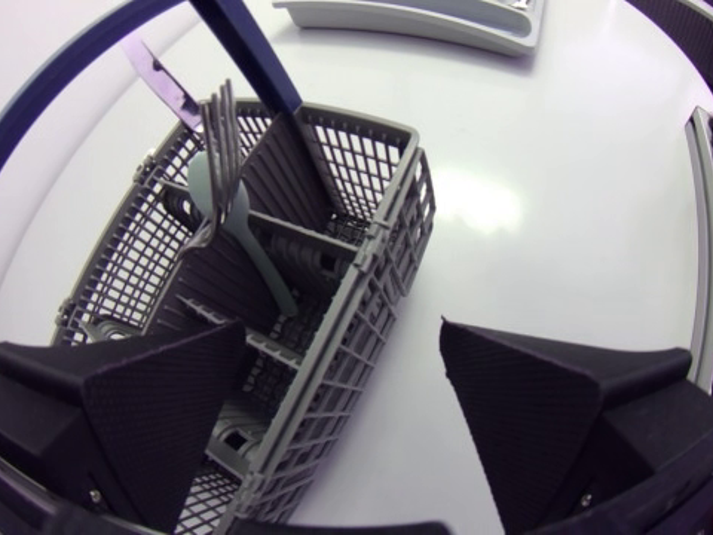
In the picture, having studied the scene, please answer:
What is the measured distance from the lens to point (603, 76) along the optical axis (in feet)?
0.899

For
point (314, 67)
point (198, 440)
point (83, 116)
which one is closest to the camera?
point (198, 440)

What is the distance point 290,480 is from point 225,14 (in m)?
0.200

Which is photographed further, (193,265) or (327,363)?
(193,265)

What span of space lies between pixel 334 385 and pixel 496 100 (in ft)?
0.987

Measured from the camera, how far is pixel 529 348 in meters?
0.063

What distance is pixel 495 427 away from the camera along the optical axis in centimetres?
7.4

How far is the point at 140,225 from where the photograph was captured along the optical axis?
17.5 centimetres

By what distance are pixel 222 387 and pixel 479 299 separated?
182mm

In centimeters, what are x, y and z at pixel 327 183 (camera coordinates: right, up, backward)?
(-1.8, 5.4, -21.1)

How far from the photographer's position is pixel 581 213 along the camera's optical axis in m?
0.227

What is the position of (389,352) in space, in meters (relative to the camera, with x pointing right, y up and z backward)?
(0.023, -0.057, -0.221)

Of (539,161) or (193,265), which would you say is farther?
(539,161)

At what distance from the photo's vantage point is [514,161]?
0.838ft

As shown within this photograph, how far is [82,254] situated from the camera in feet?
1.058

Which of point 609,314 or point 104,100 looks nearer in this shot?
point 609,314

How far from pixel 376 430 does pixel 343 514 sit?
0.067 m

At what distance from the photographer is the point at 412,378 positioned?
8.33 inches

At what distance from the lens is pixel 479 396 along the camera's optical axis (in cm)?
8.3

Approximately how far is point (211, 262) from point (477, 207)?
195 millimetres

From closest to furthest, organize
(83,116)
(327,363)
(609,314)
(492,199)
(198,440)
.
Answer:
(198,440)
(327,363)
(609,314)
(492,199)
(83,116)

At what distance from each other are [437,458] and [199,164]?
21.1 centimetres

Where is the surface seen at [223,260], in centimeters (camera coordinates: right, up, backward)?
(-6.6, 0.3, -15.8)
